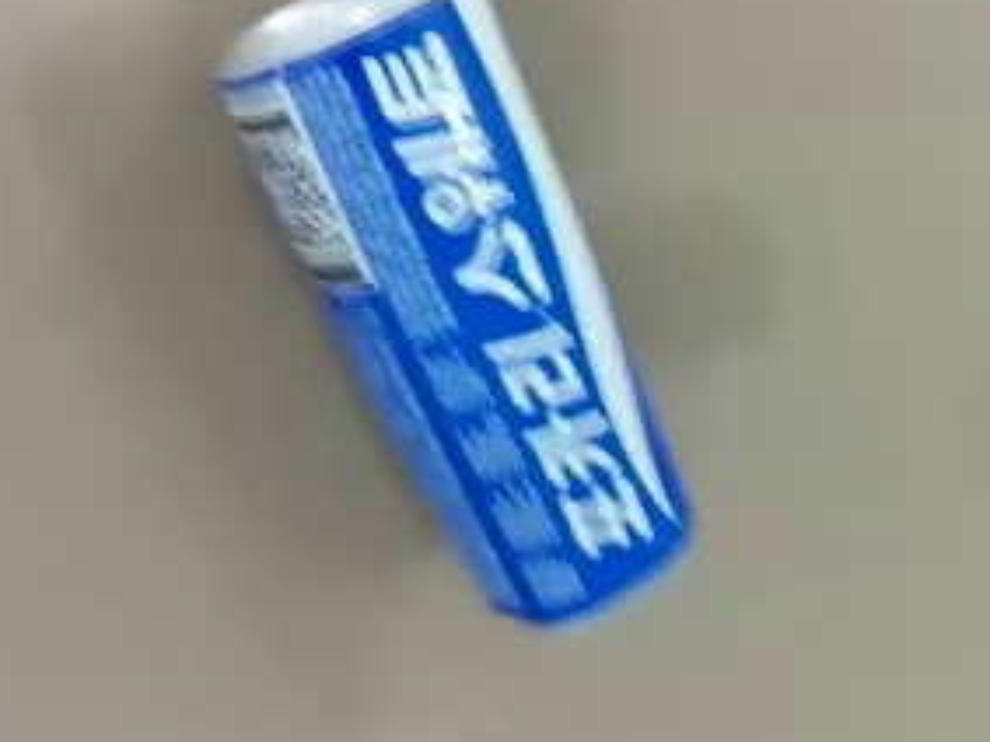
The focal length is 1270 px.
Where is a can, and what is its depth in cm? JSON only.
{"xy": [376, 96], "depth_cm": 21.3}
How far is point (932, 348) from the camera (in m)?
0.340
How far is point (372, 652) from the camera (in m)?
0.302
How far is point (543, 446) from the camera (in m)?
0.251
